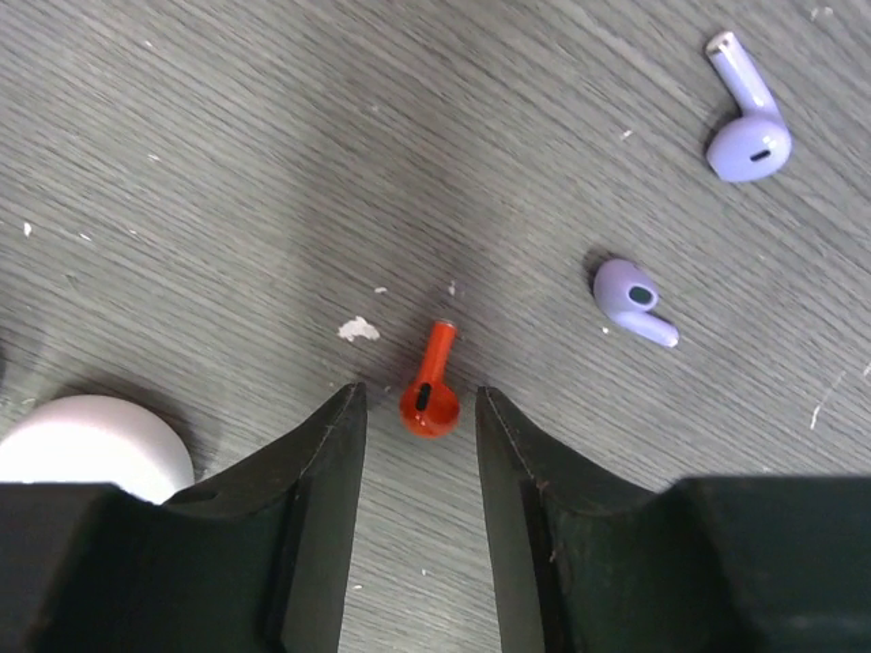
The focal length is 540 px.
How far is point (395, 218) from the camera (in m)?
0.131
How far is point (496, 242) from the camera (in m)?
0.135
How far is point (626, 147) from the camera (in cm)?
12.7
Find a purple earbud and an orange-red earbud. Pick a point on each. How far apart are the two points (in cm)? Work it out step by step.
Purple earbud: at (751, 148), depth: about 11.8 cm
Orange-red earbud: at (428, 404), depth: about 14.4 cm
Offset across the image: about 9.4 cm
Depth offset = 14.4 - 11.8 = 2.6 cm
Distance = sqrt(offset across the image^2 + depth offset^2) = sqrt(9.4^2 + 2.6^2) = 9.8 cm
